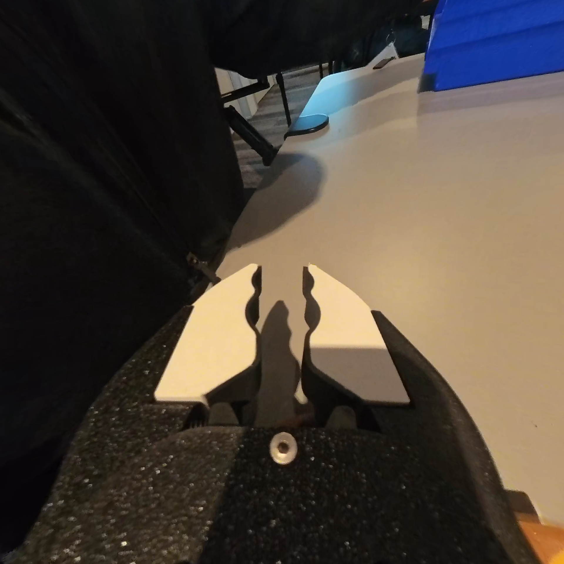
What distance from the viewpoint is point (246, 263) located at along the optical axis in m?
0.249

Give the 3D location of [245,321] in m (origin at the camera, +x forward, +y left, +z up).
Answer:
(0.085, 0.013, -0.014)

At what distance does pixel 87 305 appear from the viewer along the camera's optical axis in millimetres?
145

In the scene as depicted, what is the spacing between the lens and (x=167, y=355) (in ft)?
0.237

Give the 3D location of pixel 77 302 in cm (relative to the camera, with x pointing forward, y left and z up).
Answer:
(13.9, 12.0, -1.2)

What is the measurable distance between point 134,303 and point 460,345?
22.4 cm

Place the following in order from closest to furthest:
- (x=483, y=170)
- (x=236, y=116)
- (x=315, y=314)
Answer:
(x=315, y=314) → (x=483, y=170) → (x=236, y=116)

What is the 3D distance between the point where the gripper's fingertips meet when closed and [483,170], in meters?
0.248

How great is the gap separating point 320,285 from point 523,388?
13.3cm

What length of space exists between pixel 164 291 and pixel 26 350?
8.6 centimetres

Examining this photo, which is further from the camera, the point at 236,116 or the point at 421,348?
the point at 236,116

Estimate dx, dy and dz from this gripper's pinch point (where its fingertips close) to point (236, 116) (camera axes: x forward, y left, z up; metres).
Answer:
(0.304, 0.086, 0.302)

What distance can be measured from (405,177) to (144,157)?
25.8 centimetres

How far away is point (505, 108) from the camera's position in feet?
0.957

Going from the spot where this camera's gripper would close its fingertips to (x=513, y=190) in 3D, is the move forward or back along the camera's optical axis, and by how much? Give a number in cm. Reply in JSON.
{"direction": "forward", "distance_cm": 7.2}

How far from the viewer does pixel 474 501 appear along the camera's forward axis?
0.045 meters

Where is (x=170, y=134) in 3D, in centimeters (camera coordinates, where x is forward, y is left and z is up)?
(19.4, 9.2, 12.1)

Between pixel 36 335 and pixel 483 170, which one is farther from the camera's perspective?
pixel 483 170

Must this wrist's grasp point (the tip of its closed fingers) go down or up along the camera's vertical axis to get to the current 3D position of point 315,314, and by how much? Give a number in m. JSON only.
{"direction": "down", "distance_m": 0.024}

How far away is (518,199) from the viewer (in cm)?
20.7

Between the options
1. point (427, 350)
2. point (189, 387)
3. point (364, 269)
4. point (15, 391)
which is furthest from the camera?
point (364, 269)

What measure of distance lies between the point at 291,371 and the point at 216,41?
0.336 m

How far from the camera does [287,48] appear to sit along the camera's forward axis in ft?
0.882

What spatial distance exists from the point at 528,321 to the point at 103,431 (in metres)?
0.219

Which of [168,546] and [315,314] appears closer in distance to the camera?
[168,546]

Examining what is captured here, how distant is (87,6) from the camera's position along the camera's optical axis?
14.3cm

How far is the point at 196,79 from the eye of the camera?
211 mm
